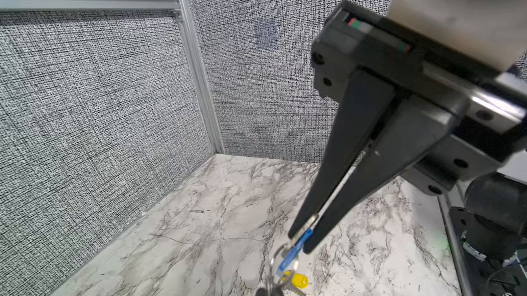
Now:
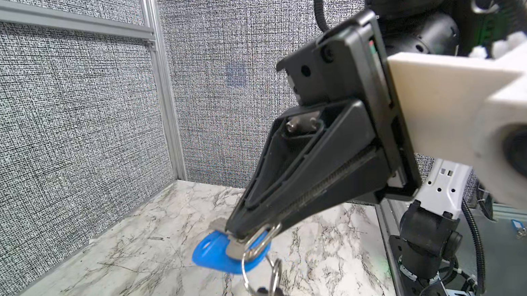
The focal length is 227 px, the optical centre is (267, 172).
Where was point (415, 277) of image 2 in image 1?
[483, 256]
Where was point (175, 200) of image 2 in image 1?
[214, 174]
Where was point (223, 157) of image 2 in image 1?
[258, 128]
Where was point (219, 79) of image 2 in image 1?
[248, 43]
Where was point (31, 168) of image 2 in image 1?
[85, 150]
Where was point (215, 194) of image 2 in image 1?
[252, 166]
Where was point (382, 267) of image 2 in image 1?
[439, 244]
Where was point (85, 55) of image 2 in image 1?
[116, 35]
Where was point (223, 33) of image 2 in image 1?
out of view
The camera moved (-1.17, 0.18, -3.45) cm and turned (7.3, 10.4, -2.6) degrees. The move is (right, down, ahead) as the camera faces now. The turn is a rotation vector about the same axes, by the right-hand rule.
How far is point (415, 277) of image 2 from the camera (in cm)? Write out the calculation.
Match in image 1: (483, 256)
Lens distortion: small, but non-square pixels can throw off triangulation
Depth ≈ 44.1 cm
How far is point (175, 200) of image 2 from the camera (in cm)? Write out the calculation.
Match in image 1: (214, 174)
Lens distortion: small
Without the rotation = (214, 174) rotated by (-7.3, -10.4, 2.6) degrees = (167, 201)
Parallax in x = 167 − 175 = -8 px, too small to triangulate
Depth ≈ 73.5 cm
